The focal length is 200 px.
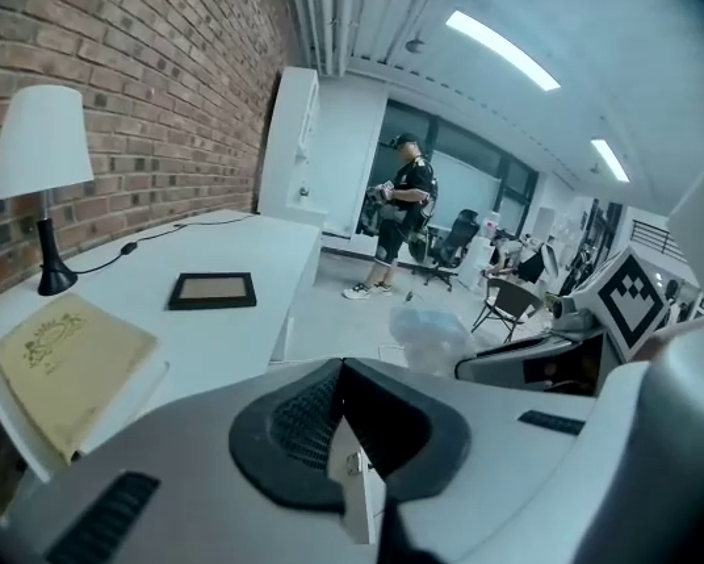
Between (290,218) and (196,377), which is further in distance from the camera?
(290,218)

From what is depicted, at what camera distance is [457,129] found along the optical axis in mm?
2553

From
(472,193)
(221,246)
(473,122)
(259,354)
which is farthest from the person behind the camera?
(472,193)

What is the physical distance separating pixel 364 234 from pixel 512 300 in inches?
84.27

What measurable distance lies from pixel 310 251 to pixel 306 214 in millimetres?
945

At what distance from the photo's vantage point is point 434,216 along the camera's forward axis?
3.161 m

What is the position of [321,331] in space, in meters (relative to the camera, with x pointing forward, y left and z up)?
(1.380, 0.215, -0.356)

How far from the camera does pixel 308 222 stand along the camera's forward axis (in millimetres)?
1549

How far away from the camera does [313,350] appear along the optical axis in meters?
1.207

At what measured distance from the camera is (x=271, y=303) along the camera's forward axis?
1.197 feet

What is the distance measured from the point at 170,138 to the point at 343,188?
2.284 m

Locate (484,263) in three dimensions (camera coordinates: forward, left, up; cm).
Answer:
(299.3, -219.6, 27.0)

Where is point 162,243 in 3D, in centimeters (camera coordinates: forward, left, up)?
(42.8, 55.2, 10.1)

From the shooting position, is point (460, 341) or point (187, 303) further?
point (187, 303)

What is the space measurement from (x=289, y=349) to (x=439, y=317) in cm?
114.7

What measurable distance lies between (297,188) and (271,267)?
69.40 inches

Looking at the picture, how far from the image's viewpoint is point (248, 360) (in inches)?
9.40

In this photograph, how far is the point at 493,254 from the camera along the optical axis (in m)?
3.072

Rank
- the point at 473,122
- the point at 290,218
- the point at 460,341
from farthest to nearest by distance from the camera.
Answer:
1. the point at 473,122
2. the point at 290,218
3. the point at 460,341

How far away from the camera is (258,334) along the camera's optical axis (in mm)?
284

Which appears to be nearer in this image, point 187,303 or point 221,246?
point 187,303

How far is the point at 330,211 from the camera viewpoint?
2.628 m

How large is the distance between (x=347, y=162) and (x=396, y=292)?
71.22 inches
